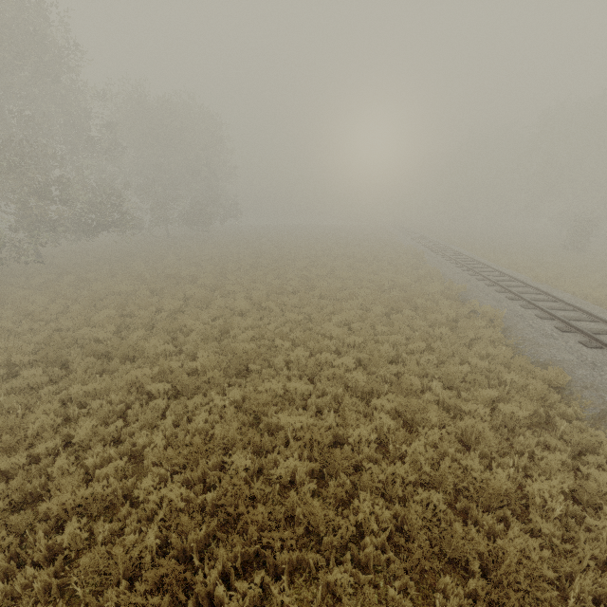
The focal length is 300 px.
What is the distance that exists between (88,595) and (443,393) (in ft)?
24.2

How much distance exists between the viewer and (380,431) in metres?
6.72

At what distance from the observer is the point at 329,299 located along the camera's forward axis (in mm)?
15617

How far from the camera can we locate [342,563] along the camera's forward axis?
4.33 metres

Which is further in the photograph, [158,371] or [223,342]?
[223,342]

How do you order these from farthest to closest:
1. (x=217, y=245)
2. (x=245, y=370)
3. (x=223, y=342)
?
(x=217, y=245) > (x=223, y=342) > (x=245, y=370)

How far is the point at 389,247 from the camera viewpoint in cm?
3189

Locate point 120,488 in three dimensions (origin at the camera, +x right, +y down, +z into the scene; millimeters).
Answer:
(-3210, 3260, 5336)

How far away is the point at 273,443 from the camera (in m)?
6.57

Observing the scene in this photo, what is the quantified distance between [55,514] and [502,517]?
7.07 m

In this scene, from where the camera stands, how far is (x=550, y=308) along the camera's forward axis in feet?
42.0

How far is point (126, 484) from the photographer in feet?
17.6

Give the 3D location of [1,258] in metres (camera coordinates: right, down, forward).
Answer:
(-18.55, -2.77, 18.64)

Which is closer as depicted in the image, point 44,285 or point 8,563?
point 8,563

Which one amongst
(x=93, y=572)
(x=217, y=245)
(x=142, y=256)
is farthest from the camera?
(x=217, y=245)

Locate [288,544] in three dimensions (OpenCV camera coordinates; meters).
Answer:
(-0.20, 3.32, 4.18)

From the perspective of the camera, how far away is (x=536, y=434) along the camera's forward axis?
6.85 m

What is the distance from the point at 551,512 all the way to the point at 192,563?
18.5 feet

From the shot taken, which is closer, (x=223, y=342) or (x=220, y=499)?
(x=220, y=499)

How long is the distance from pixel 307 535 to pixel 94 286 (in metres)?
16.8

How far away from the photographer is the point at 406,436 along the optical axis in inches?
243
